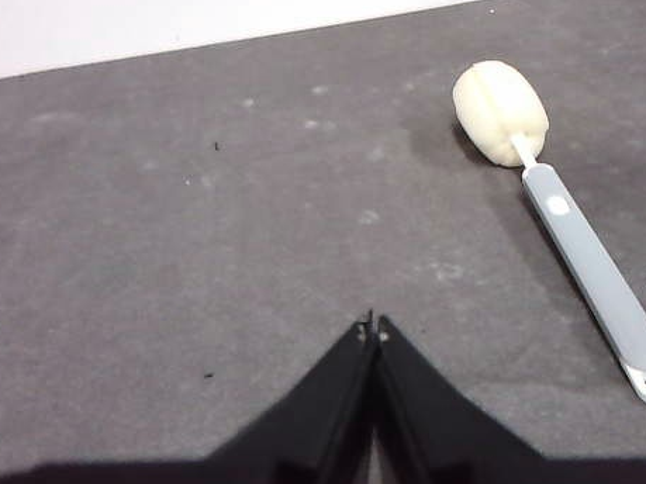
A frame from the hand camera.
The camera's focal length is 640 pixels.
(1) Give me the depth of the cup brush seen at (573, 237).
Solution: Roughly 313 millimeters.
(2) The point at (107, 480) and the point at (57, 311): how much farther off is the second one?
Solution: The point at (57, 311) sits 297 millimeters further back.
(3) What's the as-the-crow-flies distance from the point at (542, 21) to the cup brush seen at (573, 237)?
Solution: ~418 millimeters
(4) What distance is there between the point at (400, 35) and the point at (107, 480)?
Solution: Looks like 660 millimeters.
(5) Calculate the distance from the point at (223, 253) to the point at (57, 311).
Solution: That's roughly 91 millimeters.
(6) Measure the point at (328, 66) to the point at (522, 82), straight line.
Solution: approx 250 millimeters
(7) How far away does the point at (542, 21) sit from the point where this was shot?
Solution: It's roughly 646 millimeters from the lens.
